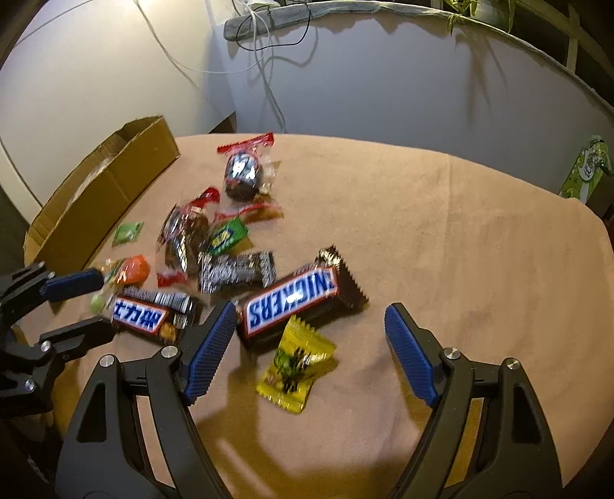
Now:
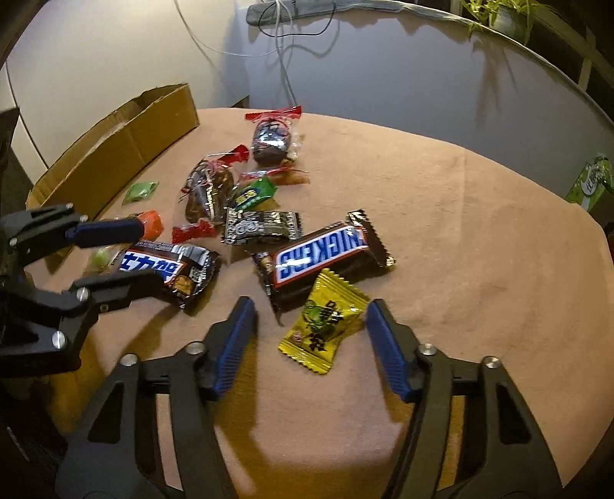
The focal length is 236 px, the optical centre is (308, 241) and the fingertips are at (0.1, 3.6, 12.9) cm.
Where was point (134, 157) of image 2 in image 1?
[119, 196]
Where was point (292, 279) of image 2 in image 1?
[261, 329]
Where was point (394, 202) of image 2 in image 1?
[371, 230]
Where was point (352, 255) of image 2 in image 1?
[320, 302]
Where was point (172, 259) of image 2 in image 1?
[157, 307]
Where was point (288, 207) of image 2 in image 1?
[262, 245]
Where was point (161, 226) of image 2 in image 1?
[148, 269]
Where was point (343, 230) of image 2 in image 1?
[310, 274]
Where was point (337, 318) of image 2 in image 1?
[305, 365]
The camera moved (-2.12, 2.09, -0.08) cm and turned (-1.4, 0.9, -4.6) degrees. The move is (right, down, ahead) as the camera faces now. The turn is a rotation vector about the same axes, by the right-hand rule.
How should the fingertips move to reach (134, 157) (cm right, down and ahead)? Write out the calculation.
Match in image 1: (119, 196)
Lens distortion: too large to triangulate
Depth by eye ≈ 19.8 cm
Right of the camera ≈ -19.4 cm
Down from the camera ≈ -9.4 cm
From the fingertips = (right, down, depth) − fingertips = (-19.4, -9.4, 19.8) − (0.1, 3.6, 12.9) = (-19.5, -13.0, 6.9) cm
Would the fingertips close on that exact spot? no
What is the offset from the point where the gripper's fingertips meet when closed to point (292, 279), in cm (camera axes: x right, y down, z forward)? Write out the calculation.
Match in image 1: (261, 329)
Lens distortion: small
With the camera's turn undone = (261, 329) rotated by (1.4, -0.9, 4.6) degrees = (251, 319)
Disparity in x = 251 − 292 = -41 px
Pixels from centre = 251 − 308 = -57 px
Depth = (focal length × move right − pixels from centre × move ahead) / disparity = (236 × (-2.12) − (-57) × (-0.08)) / (-41) = (-500.32 − 4.56) / (-41) = -504.88 / (-41) = 12.3 cm
Right of the camera = (x − centre x) × depth / focal length = (292 − 308) × 12.3 / 236 = -0.8 cm
Down from the camera = (y − centre y) × depth / focal length = (279 − 241) × 12.3 / 236 = 2.0 cm
From the fingertips = (right, down, depth) − fingertips = (-0.8, 2.0, 12.3) − (0.1, 3.6, 12.9) = (-0.9, -1.6, -0.6) cm
Would the fingertips close on that exact spot? maybe
